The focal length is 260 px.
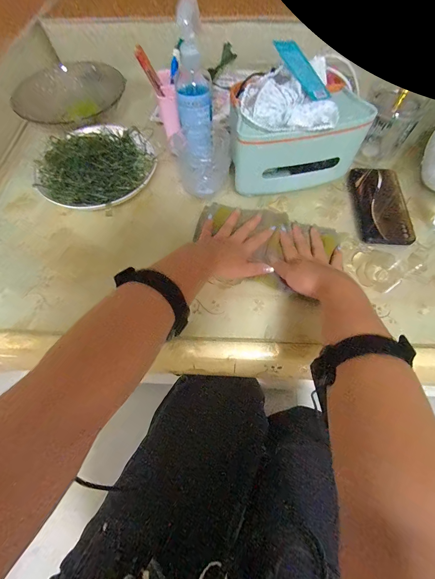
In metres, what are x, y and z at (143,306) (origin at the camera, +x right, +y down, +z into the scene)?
(-0.066, 0.015, 0.233)

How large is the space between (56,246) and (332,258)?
0.430 meters

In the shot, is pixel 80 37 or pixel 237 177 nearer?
pixel 237 177

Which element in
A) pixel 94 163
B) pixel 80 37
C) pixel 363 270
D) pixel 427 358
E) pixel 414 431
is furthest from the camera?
pixel 80 37

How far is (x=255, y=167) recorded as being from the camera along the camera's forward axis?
39.1 cm

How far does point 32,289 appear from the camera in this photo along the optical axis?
15.18 inches

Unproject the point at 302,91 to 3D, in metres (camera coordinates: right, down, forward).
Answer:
(0.116, -0.270, 0.356)

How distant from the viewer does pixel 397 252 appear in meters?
0.402

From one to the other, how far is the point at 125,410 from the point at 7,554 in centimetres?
73.1

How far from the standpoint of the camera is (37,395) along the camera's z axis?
7.06 inches

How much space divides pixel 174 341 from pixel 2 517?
0.214 m

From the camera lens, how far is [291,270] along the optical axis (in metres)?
0.360

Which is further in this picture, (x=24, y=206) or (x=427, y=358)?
(x=24, y=206)

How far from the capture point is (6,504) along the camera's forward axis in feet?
0.531

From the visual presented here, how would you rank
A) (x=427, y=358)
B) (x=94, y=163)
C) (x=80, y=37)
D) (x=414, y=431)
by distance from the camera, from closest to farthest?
(x=414, y=431) < (x=427, y=358) < (x=94, y=163) < (x=80, y=37)

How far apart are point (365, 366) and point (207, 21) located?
1.241 m

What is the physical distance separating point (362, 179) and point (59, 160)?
1.696ft

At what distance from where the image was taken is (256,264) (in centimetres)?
37.7

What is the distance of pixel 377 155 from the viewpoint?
47.6 centimetres

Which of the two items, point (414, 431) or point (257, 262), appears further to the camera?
point (257, 262)

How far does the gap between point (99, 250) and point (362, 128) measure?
42.8 centimetres

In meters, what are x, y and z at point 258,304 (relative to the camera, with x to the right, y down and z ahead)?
(0.057, 0.021, 0.369)

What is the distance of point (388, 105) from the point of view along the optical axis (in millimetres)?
427
